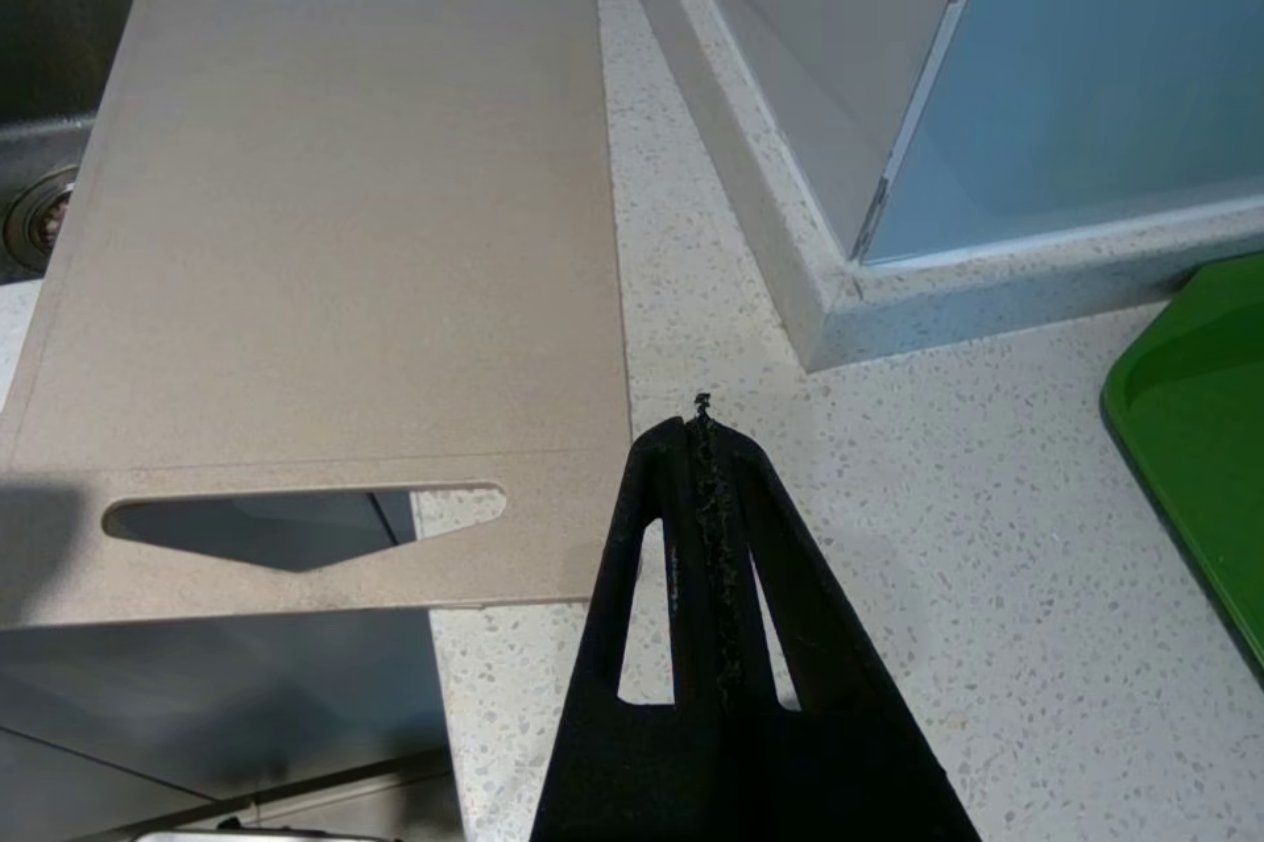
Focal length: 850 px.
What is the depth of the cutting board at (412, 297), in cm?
37.1
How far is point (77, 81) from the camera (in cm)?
69.4
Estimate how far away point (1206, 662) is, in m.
0.31
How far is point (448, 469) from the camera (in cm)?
33.4
